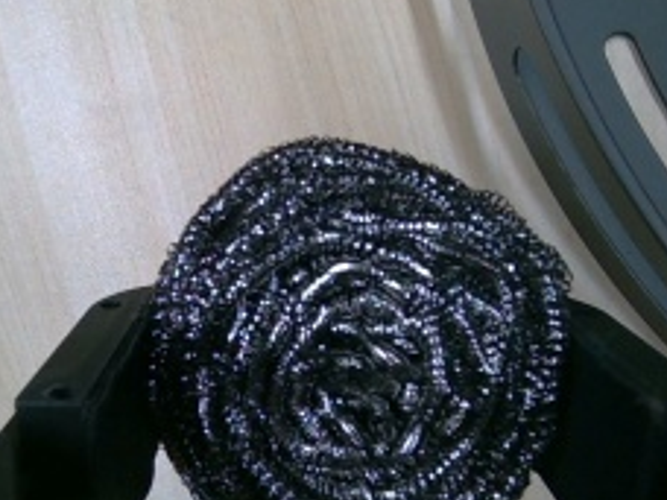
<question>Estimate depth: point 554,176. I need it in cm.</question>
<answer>17.0cm</answer>
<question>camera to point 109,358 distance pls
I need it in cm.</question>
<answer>6.9cm</answer>
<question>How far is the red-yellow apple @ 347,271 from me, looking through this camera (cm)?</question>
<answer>not found</answer>
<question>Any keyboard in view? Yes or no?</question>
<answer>no</answer>
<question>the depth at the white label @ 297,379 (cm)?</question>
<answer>no white label in view</answer>
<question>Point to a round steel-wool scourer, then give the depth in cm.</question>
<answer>358,355, 6.6cm</answer>
